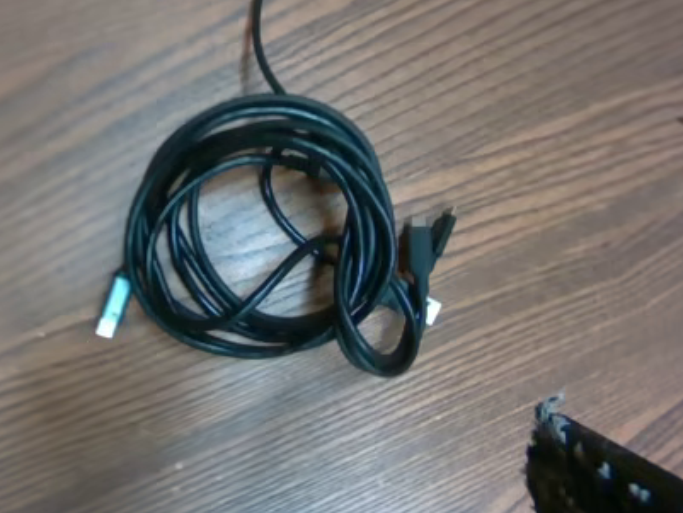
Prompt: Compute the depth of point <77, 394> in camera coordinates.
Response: 9.6 in

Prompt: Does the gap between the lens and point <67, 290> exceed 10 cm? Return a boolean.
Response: true

